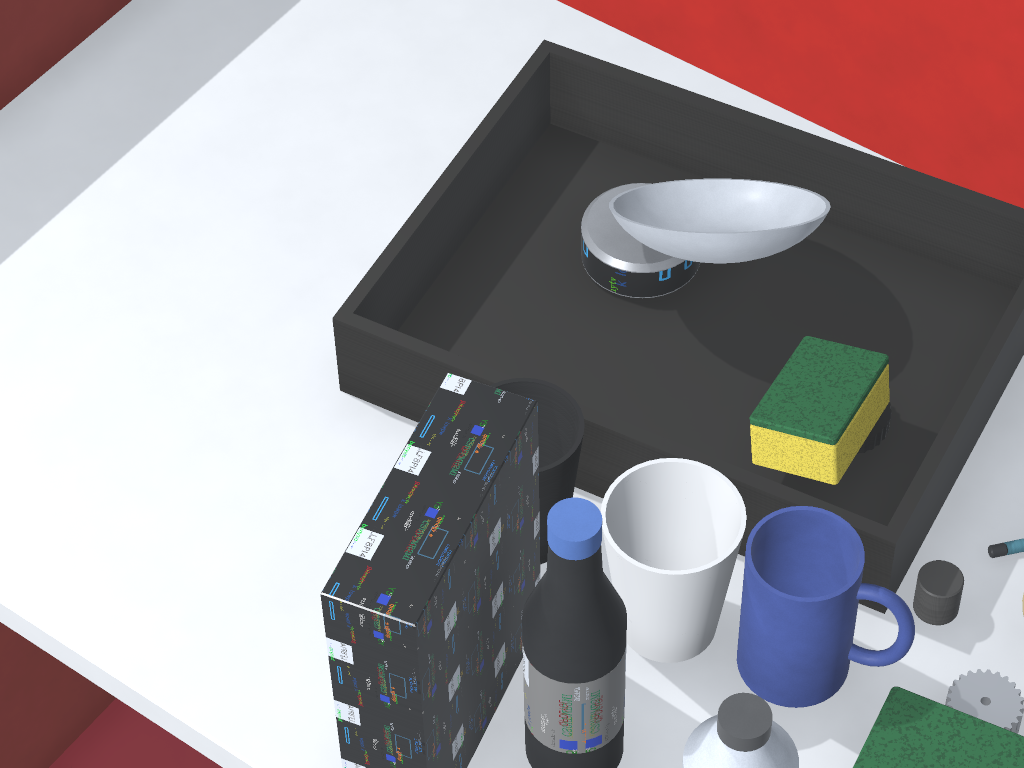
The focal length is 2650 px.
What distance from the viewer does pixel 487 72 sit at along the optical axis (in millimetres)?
1997

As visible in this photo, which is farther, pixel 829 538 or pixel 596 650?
pixel 829 538

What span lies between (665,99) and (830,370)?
0.875ft

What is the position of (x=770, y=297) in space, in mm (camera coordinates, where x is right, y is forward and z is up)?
(180, 1843, 60)

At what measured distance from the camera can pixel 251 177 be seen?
1.931 metres

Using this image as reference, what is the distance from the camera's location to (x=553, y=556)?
1.451m

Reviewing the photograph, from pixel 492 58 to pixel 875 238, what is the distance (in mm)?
335

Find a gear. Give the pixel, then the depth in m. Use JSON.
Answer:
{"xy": [988, 699], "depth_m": 1.612}

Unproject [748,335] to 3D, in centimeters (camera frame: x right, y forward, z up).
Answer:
(16.3, 182.1, 3.3)

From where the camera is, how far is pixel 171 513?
173.6cm

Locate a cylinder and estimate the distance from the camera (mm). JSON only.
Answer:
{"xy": [938, 592], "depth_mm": 1646}

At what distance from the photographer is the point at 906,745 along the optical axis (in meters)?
1.571

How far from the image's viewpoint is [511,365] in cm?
180.8

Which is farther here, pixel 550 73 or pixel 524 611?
pixel 550 73

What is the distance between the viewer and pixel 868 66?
6.840 ft

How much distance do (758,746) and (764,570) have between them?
194 millimetres

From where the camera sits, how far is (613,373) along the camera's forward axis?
5.911 ft

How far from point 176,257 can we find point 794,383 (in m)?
0.462

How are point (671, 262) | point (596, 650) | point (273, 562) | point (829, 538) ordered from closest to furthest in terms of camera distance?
point (596, 650) → point (829, 538) → point (273, 562) → point (671, 262)
